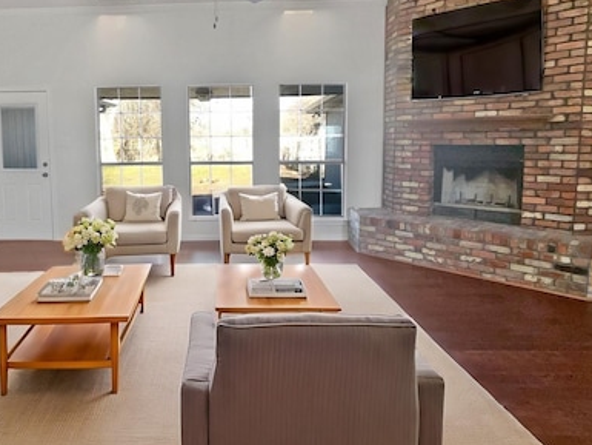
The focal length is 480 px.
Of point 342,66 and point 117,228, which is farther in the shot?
point 342,66

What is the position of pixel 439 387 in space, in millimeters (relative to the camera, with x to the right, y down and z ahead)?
(457, 532, 1702)

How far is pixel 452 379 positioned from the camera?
3081 millimetres

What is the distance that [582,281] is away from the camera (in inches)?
180

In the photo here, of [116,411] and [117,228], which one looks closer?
[116,411]

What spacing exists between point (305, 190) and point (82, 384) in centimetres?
429

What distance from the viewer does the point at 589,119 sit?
4.48m

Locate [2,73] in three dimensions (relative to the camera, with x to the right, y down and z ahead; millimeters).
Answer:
(-3890, -1968, 5764)

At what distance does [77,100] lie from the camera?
5969 millimetres

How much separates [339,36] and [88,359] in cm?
508

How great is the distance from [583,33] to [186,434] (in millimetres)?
4579

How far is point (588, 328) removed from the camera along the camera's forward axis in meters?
3.95

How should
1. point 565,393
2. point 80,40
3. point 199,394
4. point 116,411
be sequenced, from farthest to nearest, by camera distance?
point 80,40
point 565,393
point 116,411
point 199,394

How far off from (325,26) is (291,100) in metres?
1.04

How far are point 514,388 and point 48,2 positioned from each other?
6.27 meters

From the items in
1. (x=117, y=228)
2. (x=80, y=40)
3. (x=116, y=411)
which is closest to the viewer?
(x=116, y=411)

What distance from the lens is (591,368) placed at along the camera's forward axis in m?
3.32

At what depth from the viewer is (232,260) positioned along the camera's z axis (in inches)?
216

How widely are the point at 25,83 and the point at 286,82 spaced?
3483 millimetres

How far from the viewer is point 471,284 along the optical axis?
16.2 ft

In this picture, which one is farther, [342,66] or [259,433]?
[342,66]

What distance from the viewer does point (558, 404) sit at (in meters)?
2.89

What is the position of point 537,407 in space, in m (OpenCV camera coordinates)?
(1.26, 0.97, 2.85)
